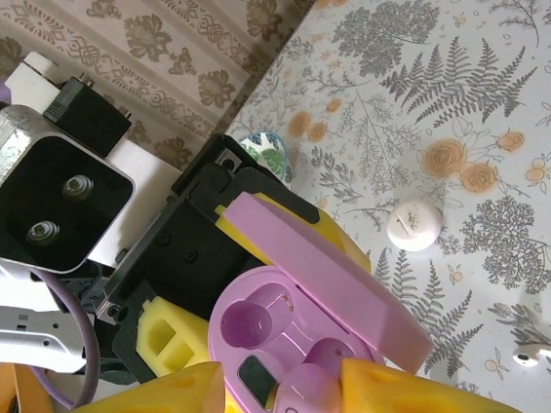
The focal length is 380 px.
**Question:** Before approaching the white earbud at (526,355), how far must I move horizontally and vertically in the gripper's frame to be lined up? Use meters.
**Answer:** You'd move 0.172 meters to the right and 0.116 meters down.

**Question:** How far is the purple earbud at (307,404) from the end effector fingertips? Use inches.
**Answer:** My estimate: 0.3 inches.

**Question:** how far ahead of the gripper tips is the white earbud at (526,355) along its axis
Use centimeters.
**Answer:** Around 13.1 centimeters to go.

